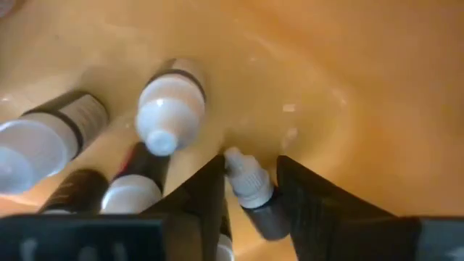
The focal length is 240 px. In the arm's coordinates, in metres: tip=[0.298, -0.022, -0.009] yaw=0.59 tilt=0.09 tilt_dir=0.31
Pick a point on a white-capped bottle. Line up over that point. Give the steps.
White-capped bottle: pixel (250, 184)
Spot straight below the gripper: (254, 169)
Gap right in the picture ≈ -0.005 m
Gap up in the picture ≈ 0.003 m
Picture right, in the arm's axes = (cos(yaw), sin(yaw)) = (cos(0.59), sin(0.59)) = (0.831, 0.556)
Picture up, in the arm's axes = (-sin(yaw), cos(yaw)) = (-0.556, 0.831)
Move = gap right × picture right + gap up × picture up = -0.005 × (0.831, 0.556) + 0.003 × (-0.556, 0.831) = (-0.006, 0.000) m
New position = tip + move = (0.298, -0.022) + (-0.006, 0.000) = (0.292, -0.022) m
Distance to move = √((-0.006)² + 0.000²) = 0.006 m
Lined up before moving (within 0.02 m)? 0.006 < 0.02, so yes
